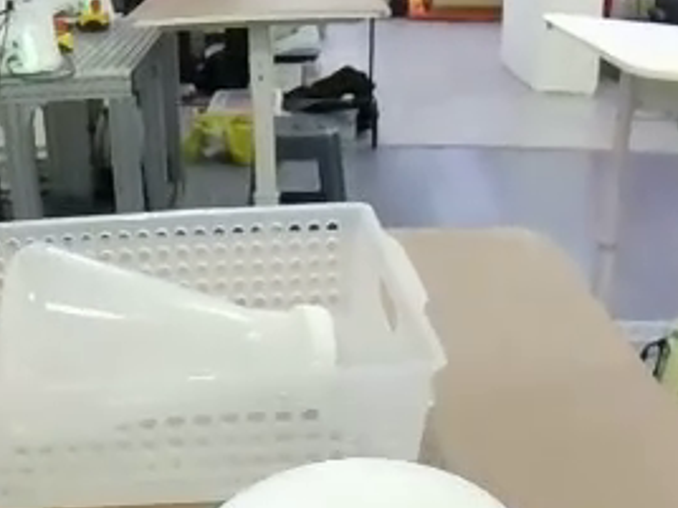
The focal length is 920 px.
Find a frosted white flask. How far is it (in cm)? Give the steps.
Location: (79, 319)
Edge pixels: (1, 313), (327, 313)
Apparent size = 327 - 1 = 326 px
Real size ≈ 16.4 cm
Depth = focal length × real size / apparent size = 920 × 16.4 / 326 = 46.3 cm
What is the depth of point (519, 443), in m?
0.458
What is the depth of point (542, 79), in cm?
467.6
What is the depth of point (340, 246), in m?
0.564
